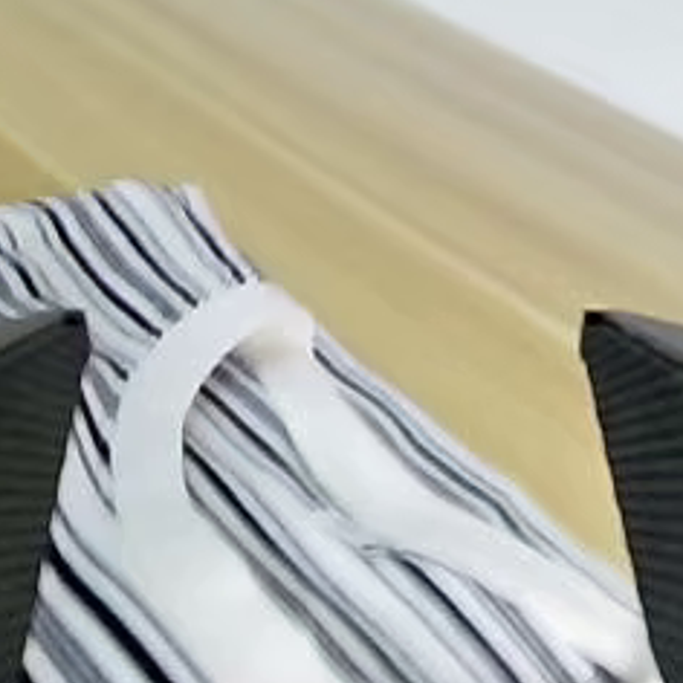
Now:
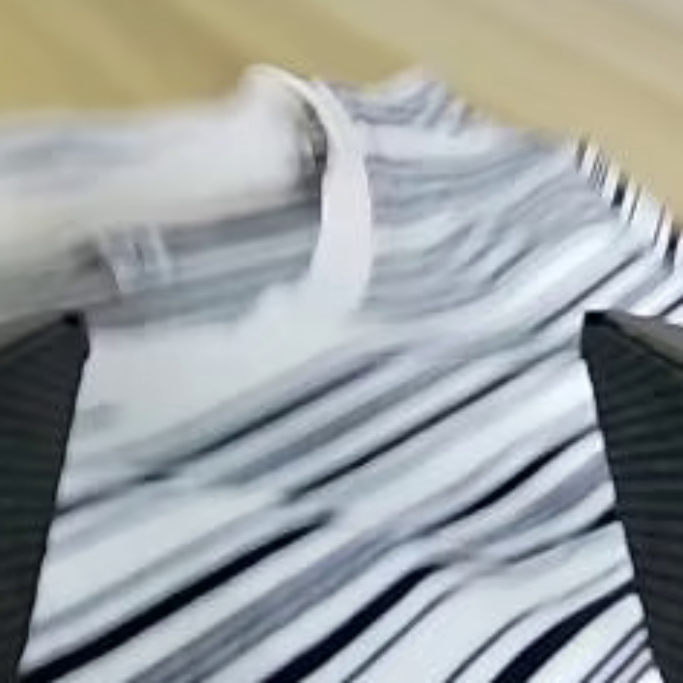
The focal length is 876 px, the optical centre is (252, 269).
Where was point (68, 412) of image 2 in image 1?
on the gripper
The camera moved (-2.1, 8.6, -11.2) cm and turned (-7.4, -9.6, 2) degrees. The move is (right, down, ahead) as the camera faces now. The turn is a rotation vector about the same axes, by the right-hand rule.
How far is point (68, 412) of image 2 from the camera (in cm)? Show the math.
Match in image 1: it moves with the camera, so can't triangulate
Depth ≈ 9.8 cm
